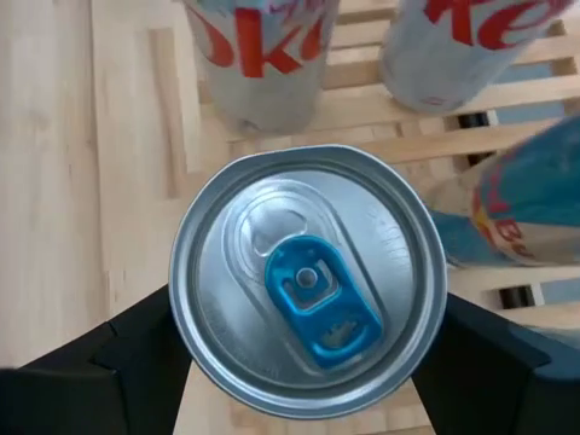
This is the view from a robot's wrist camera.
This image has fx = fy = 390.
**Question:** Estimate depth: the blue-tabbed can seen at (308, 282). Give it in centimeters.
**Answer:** 8.0 cm, roughly.

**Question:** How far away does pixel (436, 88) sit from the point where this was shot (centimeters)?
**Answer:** That's 21.4 cm.

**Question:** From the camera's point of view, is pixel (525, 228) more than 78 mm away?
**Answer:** Yes.

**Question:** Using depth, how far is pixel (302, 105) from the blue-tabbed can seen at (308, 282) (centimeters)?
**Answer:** Roughly 14.9 cm.

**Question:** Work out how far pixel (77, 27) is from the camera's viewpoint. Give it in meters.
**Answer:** It's roughly 0.431 m from the lens.

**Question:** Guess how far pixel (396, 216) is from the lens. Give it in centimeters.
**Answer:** Roughly 8.3 cm from the viewpoint.

